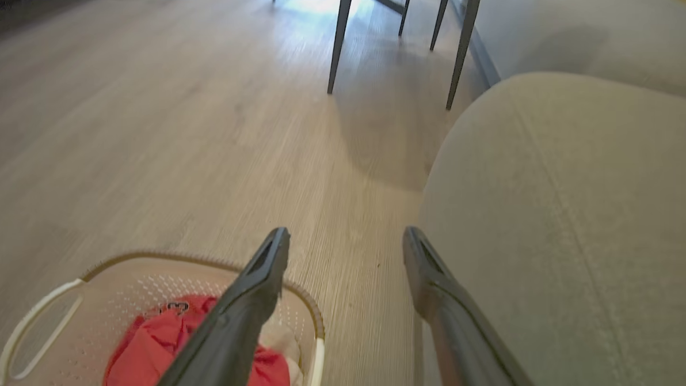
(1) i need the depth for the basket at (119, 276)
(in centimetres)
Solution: About 33.3 cm
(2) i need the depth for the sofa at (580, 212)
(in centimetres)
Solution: About 20.4 cm
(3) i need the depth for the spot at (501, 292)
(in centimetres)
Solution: About 23.0 cm
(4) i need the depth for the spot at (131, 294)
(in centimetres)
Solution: About 35.3 cm
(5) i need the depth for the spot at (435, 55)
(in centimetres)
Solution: About 122.2 cm
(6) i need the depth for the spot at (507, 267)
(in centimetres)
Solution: About 23.1 cm
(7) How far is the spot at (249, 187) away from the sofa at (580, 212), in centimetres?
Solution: About 58.9 cm
